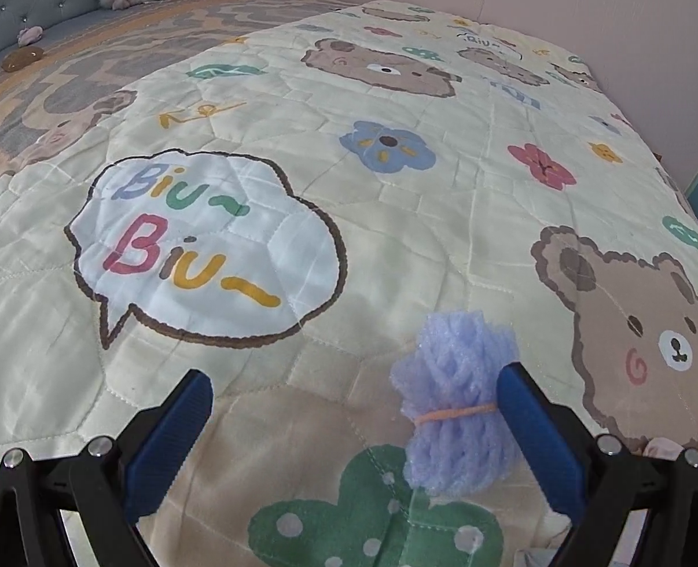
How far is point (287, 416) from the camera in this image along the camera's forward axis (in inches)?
5.27

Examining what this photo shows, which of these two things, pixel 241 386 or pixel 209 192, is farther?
pixel 209 192

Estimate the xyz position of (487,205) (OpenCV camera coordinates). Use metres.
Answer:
(0.103, -0.058, 0.245)

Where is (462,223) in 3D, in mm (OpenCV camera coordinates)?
(75, -39, 225)

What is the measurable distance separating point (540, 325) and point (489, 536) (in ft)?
0.39

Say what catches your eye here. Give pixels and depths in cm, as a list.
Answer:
- bear-print quilt [412,202]: 23.1 cm

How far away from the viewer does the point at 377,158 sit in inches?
10.21

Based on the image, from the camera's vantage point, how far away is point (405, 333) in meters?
0.17

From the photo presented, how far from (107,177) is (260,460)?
218 mm

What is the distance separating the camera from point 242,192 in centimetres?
21.0

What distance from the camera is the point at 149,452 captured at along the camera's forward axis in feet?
0.22

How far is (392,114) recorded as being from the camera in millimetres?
321

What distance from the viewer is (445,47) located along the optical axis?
2.155 feet

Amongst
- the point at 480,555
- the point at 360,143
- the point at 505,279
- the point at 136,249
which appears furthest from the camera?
the point at 360,143

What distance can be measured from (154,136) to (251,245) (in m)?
0.16

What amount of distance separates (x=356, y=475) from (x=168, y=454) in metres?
0.07

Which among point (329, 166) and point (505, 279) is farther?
point (329, 166)

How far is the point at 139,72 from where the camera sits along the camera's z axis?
0.41 metres
